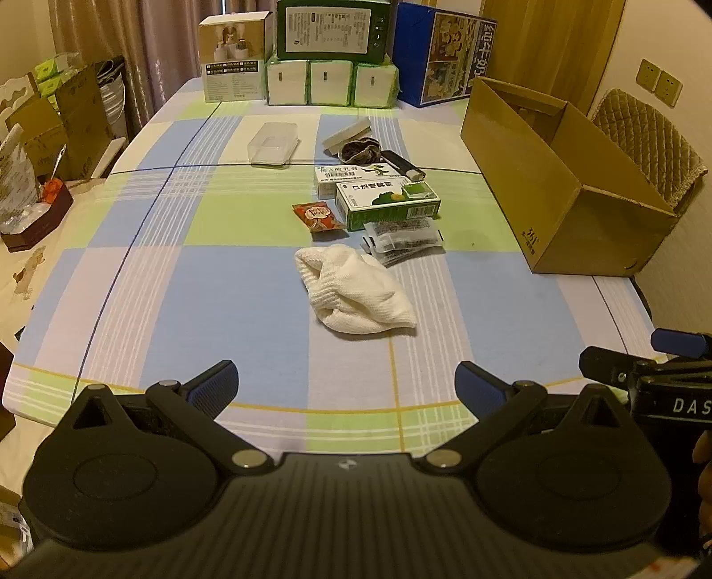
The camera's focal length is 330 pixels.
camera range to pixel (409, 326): 28.3 cm
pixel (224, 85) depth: 55.8 cm
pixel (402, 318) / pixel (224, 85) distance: 59.5 cm
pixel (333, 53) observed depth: 50.8 cm
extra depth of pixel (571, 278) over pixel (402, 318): 7.9 cm
